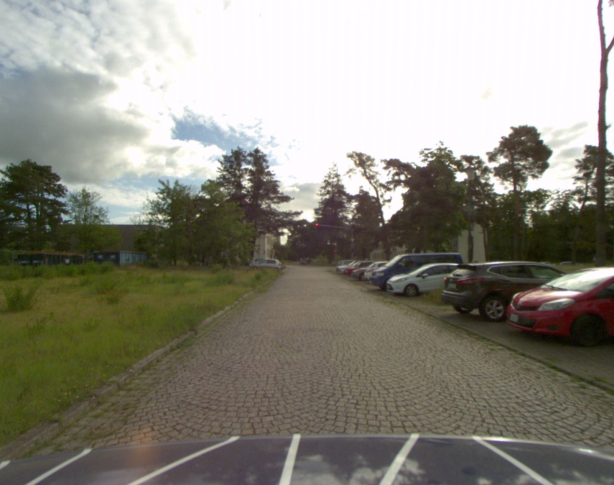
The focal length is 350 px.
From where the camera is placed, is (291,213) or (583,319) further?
(291,213)

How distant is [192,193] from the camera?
126 feet

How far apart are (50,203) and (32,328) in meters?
68.3

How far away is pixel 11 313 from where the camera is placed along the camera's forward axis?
9.15 metres

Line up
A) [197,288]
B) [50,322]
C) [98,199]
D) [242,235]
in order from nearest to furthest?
[50,322] → [197,288] → [242,235] → [98,199]

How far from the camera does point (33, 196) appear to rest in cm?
5868

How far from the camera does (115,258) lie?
105 feet

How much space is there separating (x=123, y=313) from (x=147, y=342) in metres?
4.26

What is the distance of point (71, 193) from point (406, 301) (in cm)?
6819

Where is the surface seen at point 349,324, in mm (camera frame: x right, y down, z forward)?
(1057, 2077, 8751)

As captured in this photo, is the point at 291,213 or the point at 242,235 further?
the point at 291,213

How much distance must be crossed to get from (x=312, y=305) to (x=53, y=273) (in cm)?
1698

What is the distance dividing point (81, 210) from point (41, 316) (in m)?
61.8

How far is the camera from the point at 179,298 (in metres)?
13.2

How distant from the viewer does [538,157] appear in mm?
39613

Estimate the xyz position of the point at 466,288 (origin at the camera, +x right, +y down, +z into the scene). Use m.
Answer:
(4.16, 1.22, 9.23)

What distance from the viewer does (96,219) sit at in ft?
206

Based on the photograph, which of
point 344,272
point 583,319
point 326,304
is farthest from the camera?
point 344,272

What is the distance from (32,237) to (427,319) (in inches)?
2957

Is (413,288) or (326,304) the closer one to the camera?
(326,304)

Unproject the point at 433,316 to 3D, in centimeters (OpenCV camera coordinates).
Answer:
(391, 231, 1091)

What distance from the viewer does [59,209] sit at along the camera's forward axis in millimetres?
60248

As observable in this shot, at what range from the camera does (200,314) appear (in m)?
9.29
